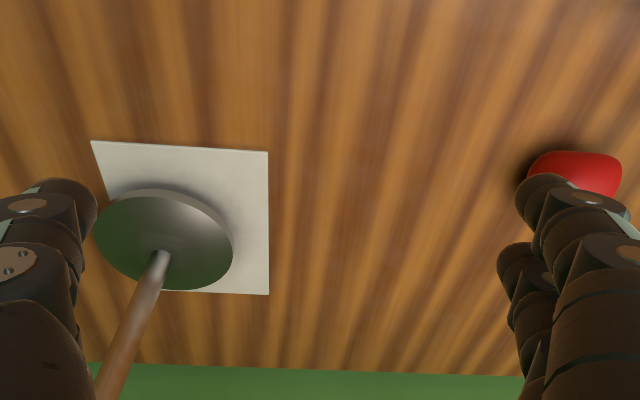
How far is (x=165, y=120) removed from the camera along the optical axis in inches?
17.63

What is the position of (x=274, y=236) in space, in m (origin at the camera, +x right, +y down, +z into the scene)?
(-0.066, 0.053, 0.567)

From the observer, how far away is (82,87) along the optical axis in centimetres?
42.2

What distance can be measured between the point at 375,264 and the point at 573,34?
0.381 meters

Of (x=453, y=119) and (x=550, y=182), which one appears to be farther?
(x=453, y=119)

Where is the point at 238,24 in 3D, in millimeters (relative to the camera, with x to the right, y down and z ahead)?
(-80, -172, 382)

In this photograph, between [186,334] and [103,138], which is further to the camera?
[186,334]

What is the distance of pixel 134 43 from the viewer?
39.3 cm

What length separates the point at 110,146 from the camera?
464 millimetres

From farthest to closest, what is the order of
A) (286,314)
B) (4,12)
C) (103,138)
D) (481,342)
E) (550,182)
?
(481,342)
(286,314)
(103,138)
(4,12)
(550,182)

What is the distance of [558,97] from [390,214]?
240 mm

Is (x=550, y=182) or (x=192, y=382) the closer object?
(x=550, y=182)

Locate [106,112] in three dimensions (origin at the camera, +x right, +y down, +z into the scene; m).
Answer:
(-0.241, -0.099, 0.441)

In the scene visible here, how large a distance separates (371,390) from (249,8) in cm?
78.5

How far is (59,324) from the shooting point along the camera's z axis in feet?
0.252

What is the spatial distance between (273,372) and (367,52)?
2.369 feet

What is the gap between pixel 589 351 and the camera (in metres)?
0.060

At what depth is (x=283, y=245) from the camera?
1.899 ft

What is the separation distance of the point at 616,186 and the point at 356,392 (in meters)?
0.649

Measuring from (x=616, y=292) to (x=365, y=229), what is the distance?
487 mm

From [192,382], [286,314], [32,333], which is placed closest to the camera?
[32,333]

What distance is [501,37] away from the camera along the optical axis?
0.391m

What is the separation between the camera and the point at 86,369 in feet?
0.243
